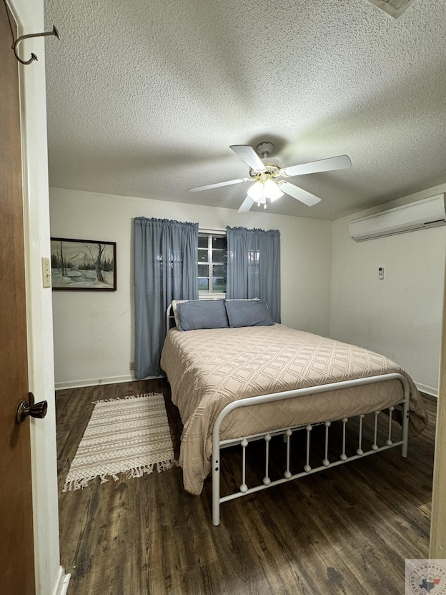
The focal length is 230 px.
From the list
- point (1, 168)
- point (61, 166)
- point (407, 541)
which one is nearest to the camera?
point (1, 168)

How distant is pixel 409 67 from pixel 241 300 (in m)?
2.56

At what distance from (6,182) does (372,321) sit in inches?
159

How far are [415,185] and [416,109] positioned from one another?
1.53 metres

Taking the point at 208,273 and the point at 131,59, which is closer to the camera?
the point at 131,59

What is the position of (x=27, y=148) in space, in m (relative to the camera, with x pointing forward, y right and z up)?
(0.75, -0.62, 0.47)

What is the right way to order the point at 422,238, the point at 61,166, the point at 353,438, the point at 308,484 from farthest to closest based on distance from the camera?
the point at 422,238 > the point at 61,166 > the point at 353,438 > the point at 308,484

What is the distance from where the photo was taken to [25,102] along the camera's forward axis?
2.42 ft

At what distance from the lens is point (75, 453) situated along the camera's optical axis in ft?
5.85

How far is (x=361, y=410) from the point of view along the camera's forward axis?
152 centimetres

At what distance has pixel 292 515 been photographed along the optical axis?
1.30 m

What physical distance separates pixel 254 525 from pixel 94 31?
8.39 feet

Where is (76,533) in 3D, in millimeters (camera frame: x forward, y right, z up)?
(1211, -750, -1208)

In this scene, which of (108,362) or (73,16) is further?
(108,362)

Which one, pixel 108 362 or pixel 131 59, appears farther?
pixel 108 362

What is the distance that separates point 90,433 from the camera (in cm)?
200

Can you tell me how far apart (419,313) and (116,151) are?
148 inches

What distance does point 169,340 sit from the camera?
283 cm

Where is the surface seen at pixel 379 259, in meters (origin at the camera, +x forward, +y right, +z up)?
(3.34, 2.24, 0.55)

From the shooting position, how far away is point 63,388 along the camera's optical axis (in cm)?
290

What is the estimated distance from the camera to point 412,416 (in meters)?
1.72

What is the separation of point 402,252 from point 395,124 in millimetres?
1880

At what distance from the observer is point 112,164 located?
2293mm
